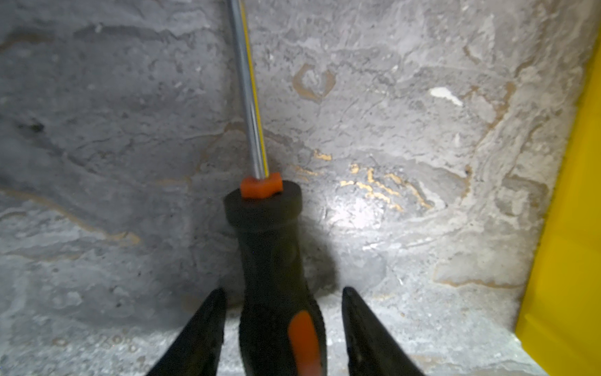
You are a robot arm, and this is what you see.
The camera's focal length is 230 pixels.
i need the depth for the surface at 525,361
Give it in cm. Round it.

Roughly 14 centimeters

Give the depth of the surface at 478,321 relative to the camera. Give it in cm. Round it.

Roughly 12 centimeters

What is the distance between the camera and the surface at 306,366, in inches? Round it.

Roughly 3 inches

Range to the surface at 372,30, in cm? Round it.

Roughly 7 centimeters

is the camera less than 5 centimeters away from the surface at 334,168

Nope

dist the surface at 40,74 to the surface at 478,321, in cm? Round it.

Roughly 20 centimeters

